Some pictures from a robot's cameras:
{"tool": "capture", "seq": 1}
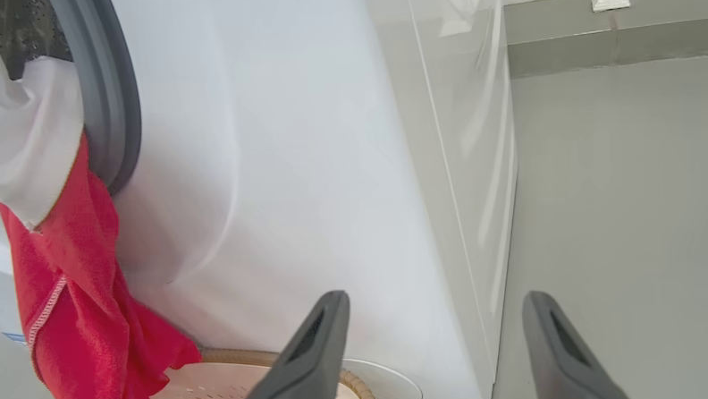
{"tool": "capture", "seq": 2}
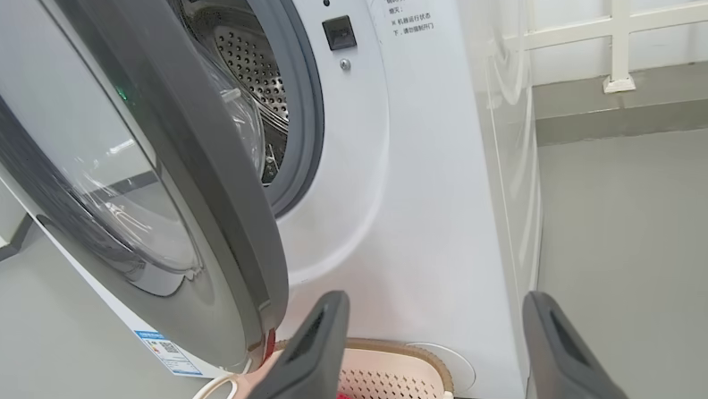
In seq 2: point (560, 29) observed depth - 1.037 m
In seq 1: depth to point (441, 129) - 0.253 m
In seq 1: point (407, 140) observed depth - 0.208 m
